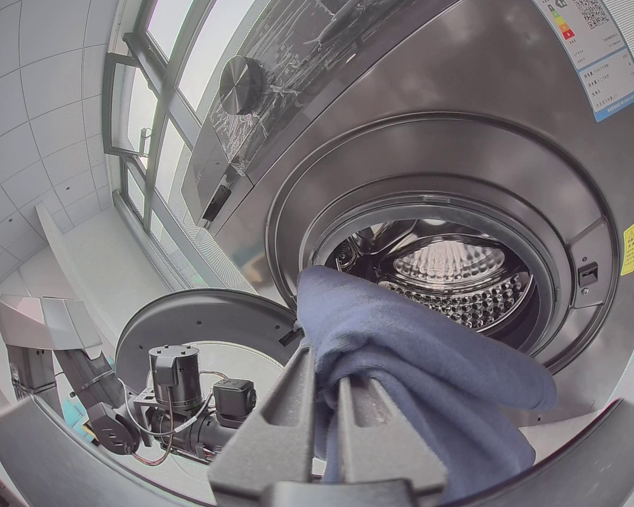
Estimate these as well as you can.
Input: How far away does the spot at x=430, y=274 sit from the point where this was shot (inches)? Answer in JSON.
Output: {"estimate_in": 21.1}
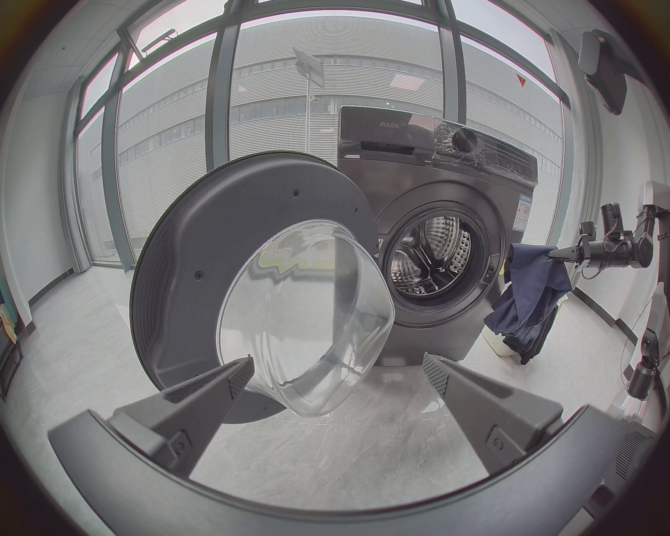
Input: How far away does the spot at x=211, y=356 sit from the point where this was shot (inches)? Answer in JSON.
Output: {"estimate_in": 6.3}
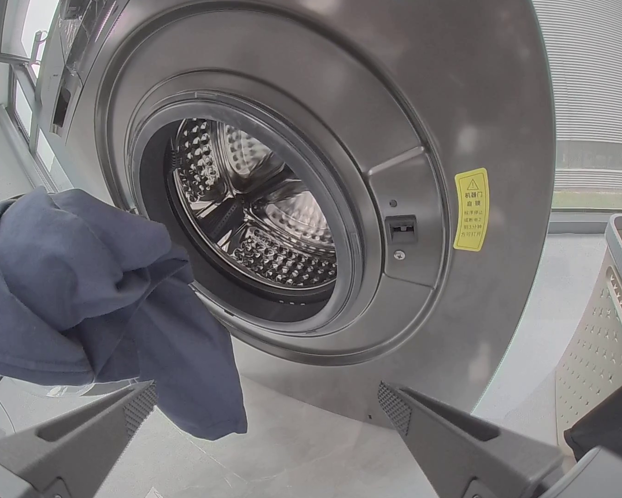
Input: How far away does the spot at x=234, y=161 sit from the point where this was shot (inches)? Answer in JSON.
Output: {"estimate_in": 22.0}
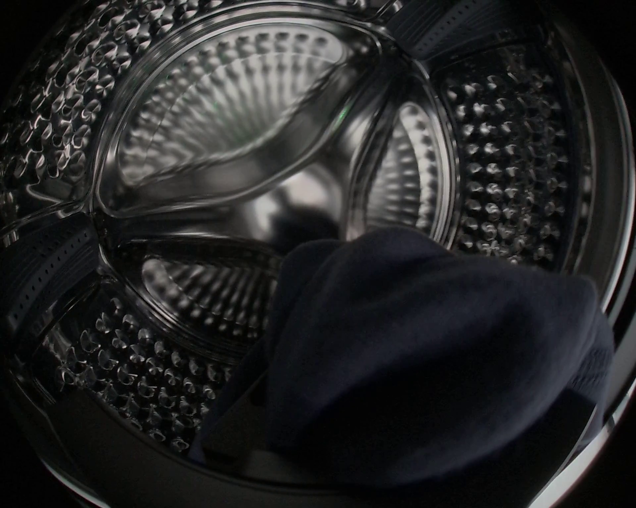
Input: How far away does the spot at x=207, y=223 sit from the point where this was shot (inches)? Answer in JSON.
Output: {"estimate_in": 5.7}
